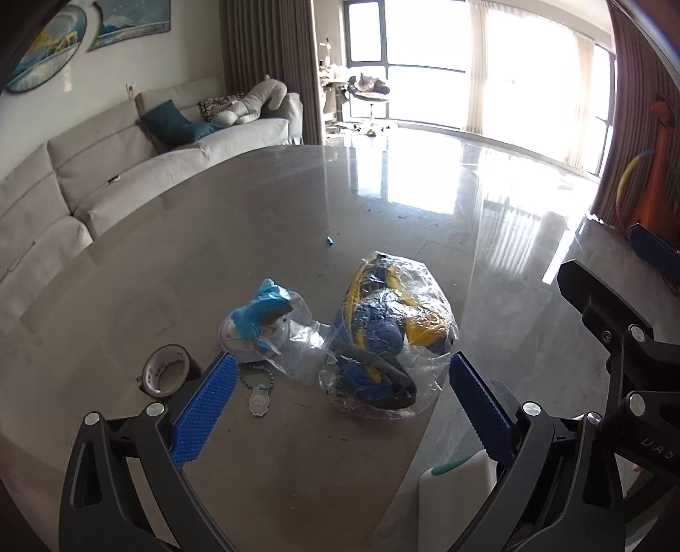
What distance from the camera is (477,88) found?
2.260 meters

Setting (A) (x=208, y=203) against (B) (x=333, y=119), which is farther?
(B) (x=333, y=119)

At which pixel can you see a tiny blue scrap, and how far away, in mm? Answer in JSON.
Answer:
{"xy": [330, 241], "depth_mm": 287}

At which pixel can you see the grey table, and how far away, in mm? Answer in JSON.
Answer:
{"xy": [255, 221], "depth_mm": 335}

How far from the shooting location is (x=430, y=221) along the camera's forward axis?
1.034 ft

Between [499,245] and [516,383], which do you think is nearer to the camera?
[516,383]

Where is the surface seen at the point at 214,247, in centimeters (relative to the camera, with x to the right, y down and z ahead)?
(-15.6, -4.6, 29.4)

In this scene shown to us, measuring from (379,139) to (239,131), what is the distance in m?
1.716

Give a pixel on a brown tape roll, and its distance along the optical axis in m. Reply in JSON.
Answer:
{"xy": [168, 370], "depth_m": 0.163}

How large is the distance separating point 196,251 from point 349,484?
0.298 m

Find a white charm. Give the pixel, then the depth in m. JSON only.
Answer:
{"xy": [257, 397], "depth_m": 0.156}

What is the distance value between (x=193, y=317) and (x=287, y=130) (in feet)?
5.935

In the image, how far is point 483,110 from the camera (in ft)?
8.004

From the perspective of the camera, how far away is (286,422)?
0.145 m

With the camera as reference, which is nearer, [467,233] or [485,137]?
[467,233]

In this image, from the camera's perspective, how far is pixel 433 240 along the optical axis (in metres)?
0.283

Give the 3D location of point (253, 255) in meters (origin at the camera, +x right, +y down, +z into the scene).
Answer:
(-0.097, -0.032, 0.276)

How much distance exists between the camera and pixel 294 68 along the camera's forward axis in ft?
4.999

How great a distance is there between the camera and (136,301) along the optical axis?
9.04 inches

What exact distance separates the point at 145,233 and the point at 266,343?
1.200ft

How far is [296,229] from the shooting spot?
31.2 cm
